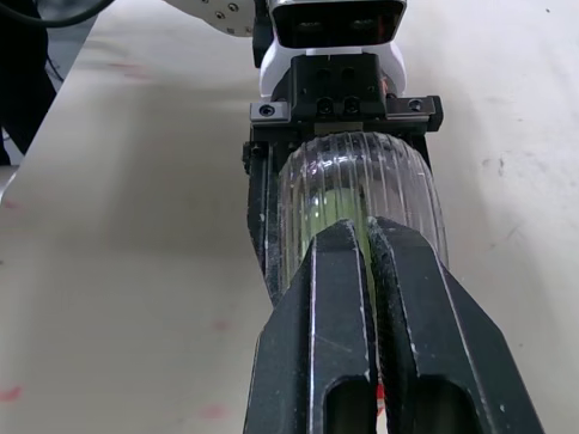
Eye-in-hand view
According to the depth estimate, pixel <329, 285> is 3 inches from the camera.
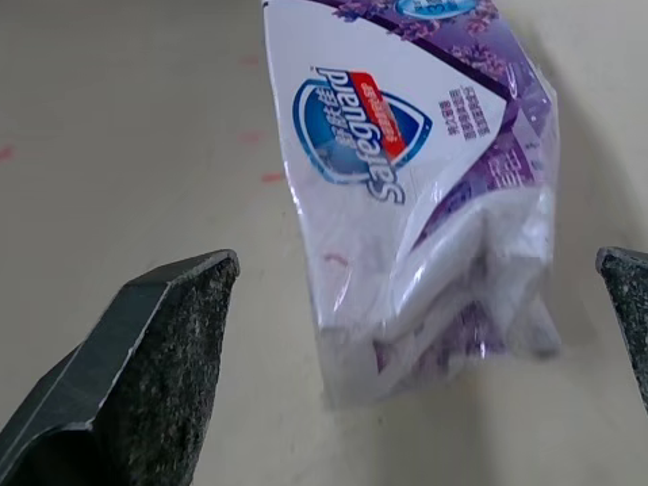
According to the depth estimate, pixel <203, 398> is 3 inches from the camera.
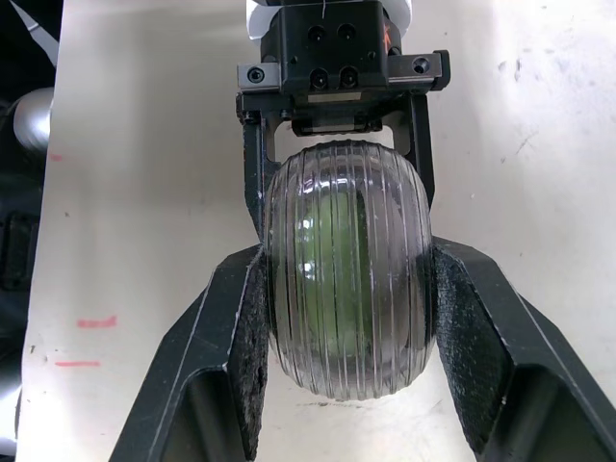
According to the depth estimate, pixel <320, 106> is 5 inches from the camera.
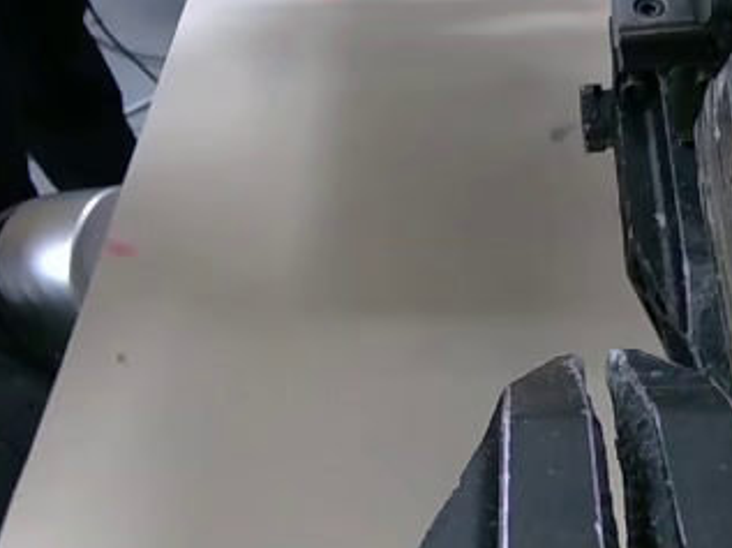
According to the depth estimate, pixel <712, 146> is 5 inches from the camera.
